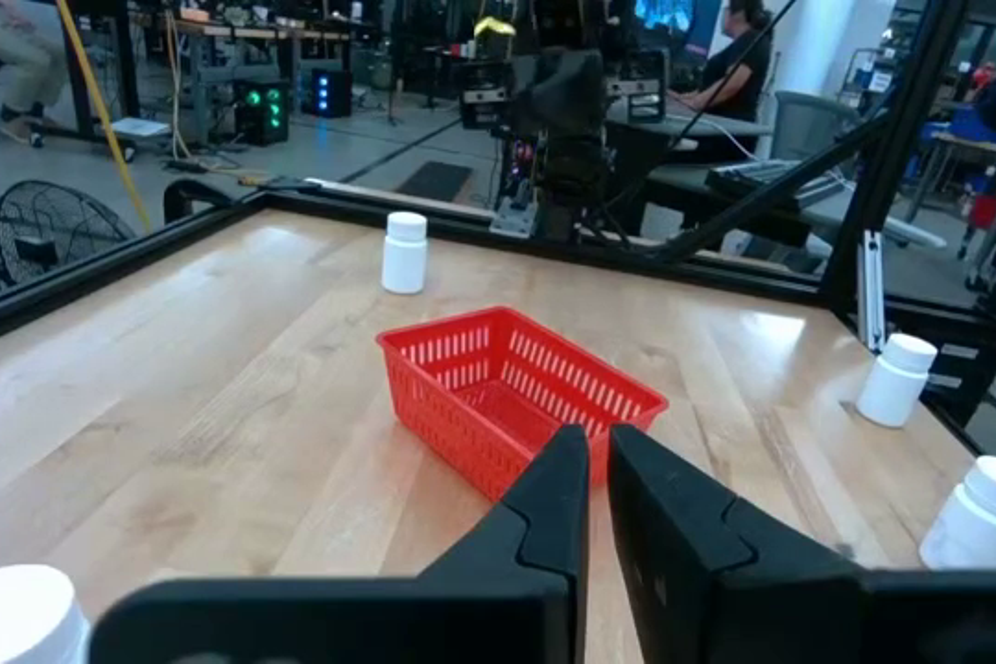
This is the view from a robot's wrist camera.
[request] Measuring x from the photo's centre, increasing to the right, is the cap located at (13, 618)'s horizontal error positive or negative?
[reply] negative
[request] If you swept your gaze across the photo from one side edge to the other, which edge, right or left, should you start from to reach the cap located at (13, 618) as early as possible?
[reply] left
